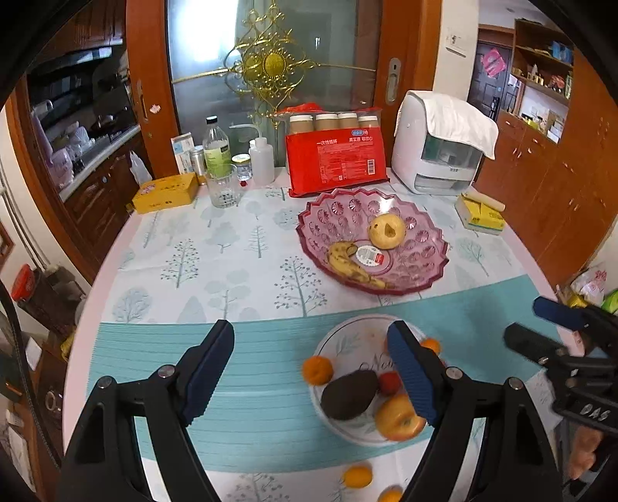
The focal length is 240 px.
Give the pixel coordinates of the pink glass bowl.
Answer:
(425,262)

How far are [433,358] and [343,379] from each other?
206 mm

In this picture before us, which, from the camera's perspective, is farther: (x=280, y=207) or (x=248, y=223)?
(x=280, y=207)

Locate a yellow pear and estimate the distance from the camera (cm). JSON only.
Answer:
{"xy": [386, 231], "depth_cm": 43.0}

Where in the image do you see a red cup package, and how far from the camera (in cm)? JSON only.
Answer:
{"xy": [336, 162], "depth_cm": 54.5}

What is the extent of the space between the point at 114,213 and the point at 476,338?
189.4cm

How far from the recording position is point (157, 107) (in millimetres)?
484

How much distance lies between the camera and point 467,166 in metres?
0.548

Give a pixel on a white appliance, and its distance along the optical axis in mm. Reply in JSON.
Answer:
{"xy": [444, 154], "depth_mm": 526}

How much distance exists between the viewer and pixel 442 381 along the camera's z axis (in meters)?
0.068

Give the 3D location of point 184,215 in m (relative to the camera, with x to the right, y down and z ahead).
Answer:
(-0.312, -0.117, 0.535)

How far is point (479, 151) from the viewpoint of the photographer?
1.686 feet

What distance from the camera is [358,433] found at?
0.807ft

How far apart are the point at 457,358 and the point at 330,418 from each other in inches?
9.05

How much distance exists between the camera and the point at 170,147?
1.947 ft

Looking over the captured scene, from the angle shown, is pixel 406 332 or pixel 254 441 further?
pixel 254 441

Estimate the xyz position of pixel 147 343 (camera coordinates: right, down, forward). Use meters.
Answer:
(-0.266, 0.136, 0.312)

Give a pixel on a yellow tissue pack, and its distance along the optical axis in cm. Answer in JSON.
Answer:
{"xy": [481, 216], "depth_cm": 49.6}

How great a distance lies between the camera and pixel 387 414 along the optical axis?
221 mm

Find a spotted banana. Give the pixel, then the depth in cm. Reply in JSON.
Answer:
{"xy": [350, 264], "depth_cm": 34.3}

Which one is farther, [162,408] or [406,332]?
[406,332]

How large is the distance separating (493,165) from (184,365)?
8.398 feet

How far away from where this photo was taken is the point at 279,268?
0.430 meters
